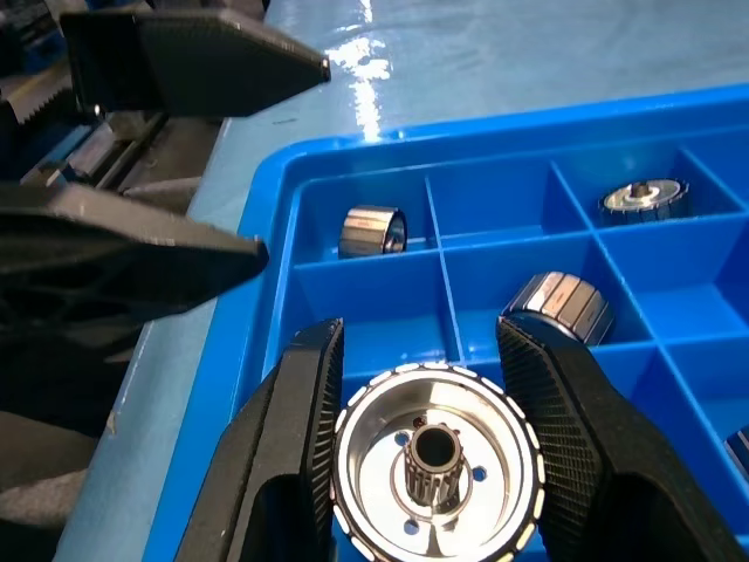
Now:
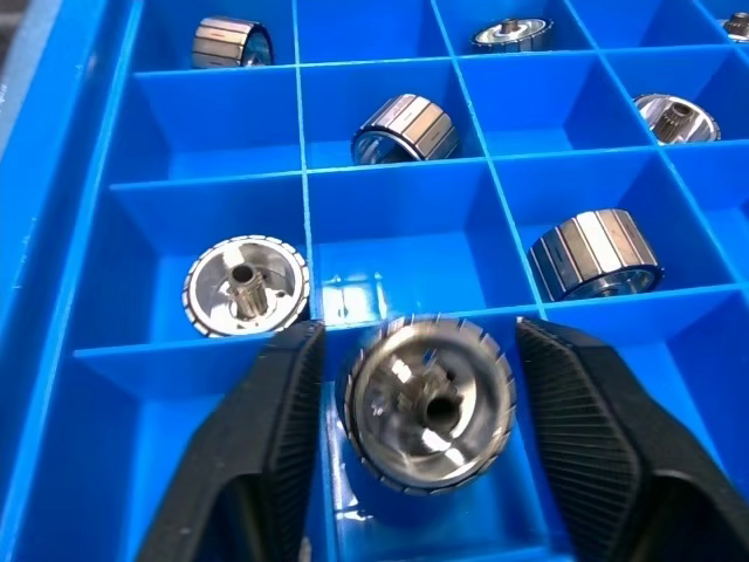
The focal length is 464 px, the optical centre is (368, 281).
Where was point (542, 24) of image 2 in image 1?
[676, 186]
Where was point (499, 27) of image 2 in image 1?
[627, 190]
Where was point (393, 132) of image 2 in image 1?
[547, 315]
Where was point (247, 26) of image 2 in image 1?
[389, 213]
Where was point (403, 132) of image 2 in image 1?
[557, 315]
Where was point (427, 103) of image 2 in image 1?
[578, 281]
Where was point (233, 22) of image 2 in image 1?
[376, 211]
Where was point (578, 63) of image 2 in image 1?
[728, 227]
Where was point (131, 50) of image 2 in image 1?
[293, 247]
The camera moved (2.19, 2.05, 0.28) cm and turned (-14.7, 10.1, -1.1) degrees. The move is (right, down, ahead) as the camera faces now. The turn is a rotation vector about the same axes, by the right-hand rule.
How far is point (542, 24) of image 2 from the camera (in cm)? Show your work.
In image 1: (676, 186)
Lens distortion: small
Without the rotation = (676, 186) rotated by (14.7, -10.1, 1.1) degrees = (592, 74)
Parallax in x = 592 - 542 = 50 px
Pixels from centre = 592 - 368 = 224 px
Depth = (focal length · move right - pixels from centre · move ahead) / parallax = (464 · 2.19 - 224 · 0.28) / 50 = (1016.16 - 62.72) / 50 = 953.44 / 50 = 19.1 cm
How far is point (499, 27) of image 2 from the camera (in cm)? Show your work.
In image 1: (627, 190)
Lens distortion: small
Without the rotation = (627, 190) rotated by (14.7, -10.1, 1.1) degrees = (547, 74)
Parallax in x = 547 - 499 = 48 px
Pixels from centre = 547 - 368 = 179 px
Depth = (focal length · move right - pixels from centre · move ahead) / parallax = (464 · 2.19 - 179 · 0.28) / 48 = (1016.16 - 50.12) / 48 = 966.04 / 48 = 20.1 cm
